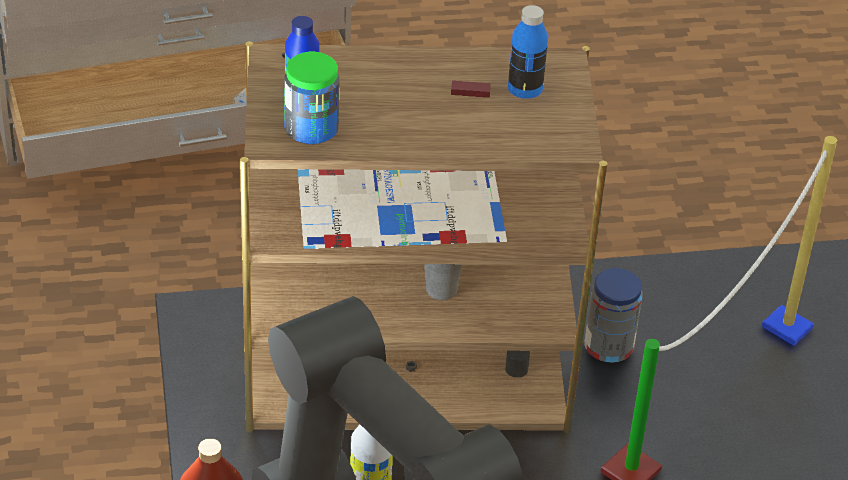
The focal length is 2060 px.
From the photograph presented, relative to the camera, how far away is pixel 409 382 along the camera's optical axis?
3289mm

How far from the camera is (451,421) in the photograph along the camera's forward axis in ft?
10.603

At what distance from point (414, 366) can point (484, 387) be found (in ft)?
0.385

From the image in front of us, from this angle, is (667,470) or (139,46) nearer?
(667,470)

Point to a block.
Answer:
[470, 89]

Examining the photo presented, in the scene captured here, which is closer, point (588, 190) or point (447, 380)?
point (447, 380)

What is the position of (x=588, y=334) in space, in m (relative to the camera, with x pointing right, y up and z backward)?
(0.267, -0.154, -3.350)

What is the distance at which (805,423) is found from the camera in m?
3.284

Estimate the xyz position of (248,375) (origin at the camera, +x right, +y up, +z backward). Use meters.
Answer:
(-0.267, -0.206, -3.130)

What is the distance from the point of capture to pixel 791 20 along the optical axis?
516.3 centimetres

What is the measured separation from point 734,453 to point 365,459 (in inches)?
23.99

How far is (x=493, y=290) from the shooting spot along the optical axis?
3193mm

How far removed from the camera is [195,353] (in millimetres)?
3337

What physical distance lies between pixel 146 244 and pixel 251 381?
137.8cm

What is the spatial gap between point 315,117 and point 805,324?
3.379 feet

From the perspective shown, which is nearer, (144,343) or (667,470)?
(667,470)

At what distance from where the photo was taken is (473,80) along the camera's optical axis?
299.5 centimetres

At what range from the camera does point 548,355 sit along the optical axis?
3346 mm
